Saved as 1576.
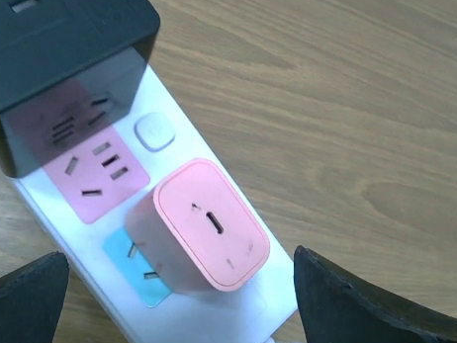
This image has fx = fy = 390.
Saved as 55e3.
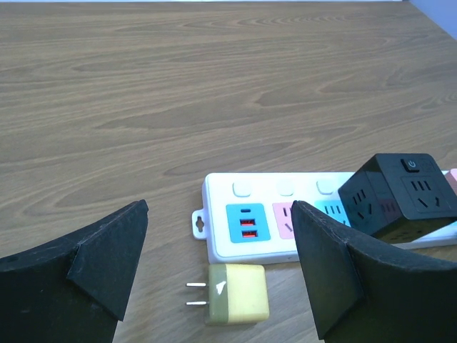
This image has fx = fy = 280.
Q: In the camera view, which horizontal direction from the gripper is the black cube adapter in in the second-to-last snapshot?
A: Left.
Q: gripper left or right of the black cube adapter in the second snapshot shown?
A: Left.
